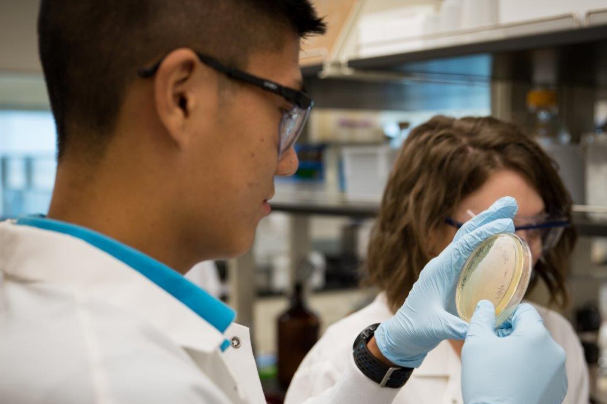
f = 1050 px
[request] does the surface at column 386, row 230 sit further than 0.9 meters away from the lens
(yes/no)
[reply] yes
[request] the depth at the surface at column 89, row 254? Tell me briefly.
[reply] Close to 0.94 meters.
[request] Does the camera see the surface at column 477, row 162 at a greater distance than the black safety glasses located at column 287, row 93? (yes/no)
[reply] yes
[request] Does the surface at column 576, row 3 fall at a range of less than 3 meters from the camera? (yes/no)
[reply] yes
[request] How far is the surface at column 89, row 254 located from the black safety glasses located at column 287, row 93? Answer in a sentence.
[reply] That's roughly 0.24 meters.
